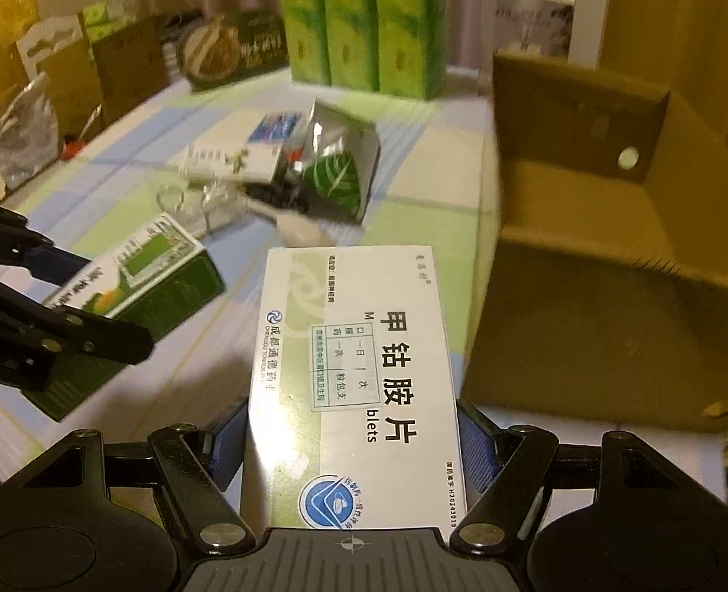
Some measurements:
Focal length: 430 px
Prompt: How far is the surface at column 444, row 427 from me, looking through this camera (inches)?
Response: 4.7in or so.

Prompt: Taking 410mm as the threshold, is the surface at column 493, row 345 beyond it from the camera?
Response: no

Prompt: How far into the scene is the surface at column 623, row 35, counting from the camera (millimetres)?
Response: It's 558mm away.

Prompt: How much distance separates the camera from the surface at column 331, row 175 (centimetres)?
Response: Roughly 39.1cm from the viewpoint.

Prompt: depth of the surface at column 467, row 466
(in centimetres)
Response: Its depth is about 11.2cm.

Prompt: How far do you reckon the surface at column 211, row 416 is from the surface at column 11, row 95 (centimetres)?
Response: The distance is about 161.1cm.

